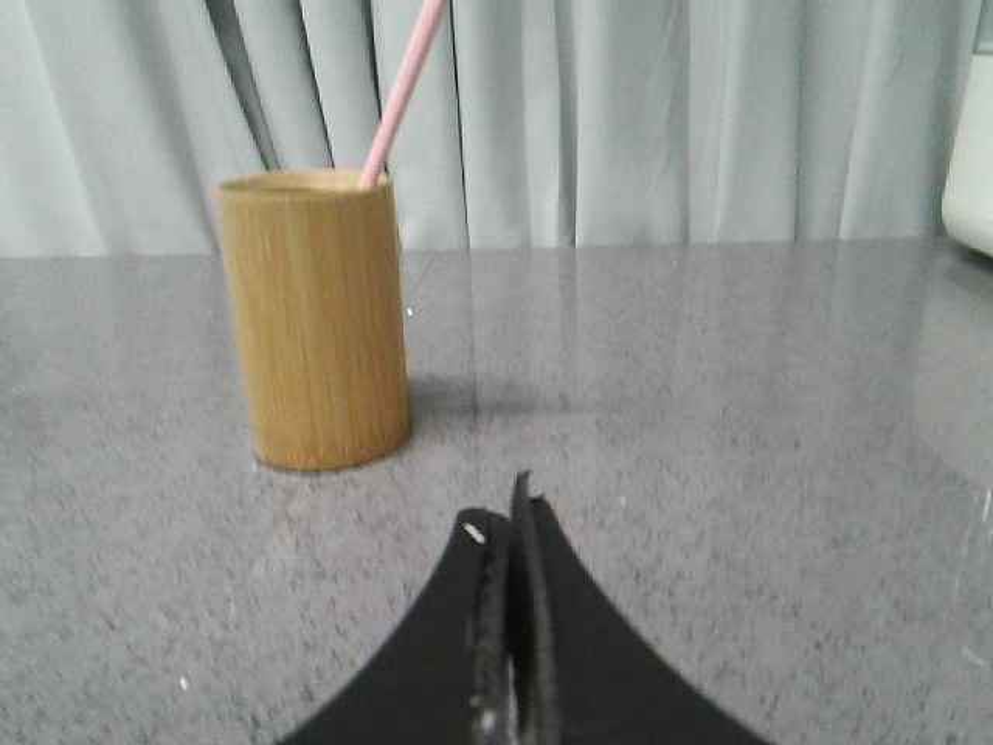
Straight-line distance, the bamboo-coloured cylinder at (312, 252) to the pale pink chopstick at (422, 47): 9.6 centimetres.
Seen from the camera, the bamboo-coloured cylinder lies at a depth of 33.0 centimetres.
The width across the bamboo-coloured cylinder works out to 7.6 centimetres.
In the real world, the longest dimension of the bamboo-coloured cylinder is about 15.2 centimetres.
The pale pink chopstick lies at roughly 31.4 centimetres from the camera.
